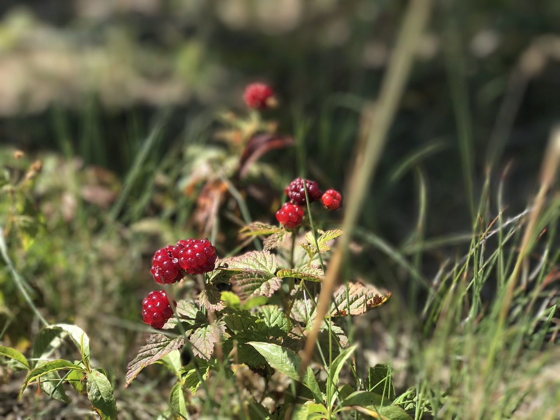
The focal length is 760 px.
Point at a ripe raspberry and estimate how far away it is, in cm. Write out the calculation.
Pixel: (157, 308)
Opposite edges: (154, 327), (159, 290)
Span in pixels = √((159 - 154)² + (327 - 290)²) = 37 px
True span ≈ 1.3 cm
Depth = focal length × true span / span in pixels = 760 × 1.3 / 37 = 26.7 cm
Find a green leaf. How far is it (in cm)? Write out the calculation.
Pixel: (288, 364)
Opposite edges: (250, 341), (322, 396)
Span in pixels = √((322 - 250)² + (396 - 341)²) = 91 px
True span ≈ 3.0 cm
Depth = focal length × true span / span in pixels = 760 × 3.0 / 91 = 25.1 cm
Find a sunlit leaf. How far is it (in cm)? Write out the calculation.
Pixel: (152, 353)
Opposite edges: (126, 373), (180, 337)
Span in pixels = √((180 - 126)² + (373 - 337)²) = 65 px
True span ≈ 2.1 cm
Depth = focal length × true span / span in pixels = 760 × 2.1 / 65 = 24.6 cm
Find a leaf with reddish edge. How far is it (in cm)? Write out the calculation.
Pixel: (357, 299)
Opposite edges: (331, 304), (390, 292)
Span in pixels = √((390 - 331)² + (304 - 292)²) = 60 px
True span ≈ 2.1 cm
Depth = focal length × true span / span in pixels = 760 × 2.1 / 60 = 26.6 cm
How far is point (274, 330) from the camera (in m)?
0.265
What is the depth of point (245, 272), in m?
0.258
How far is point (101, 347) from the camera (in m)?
0.338
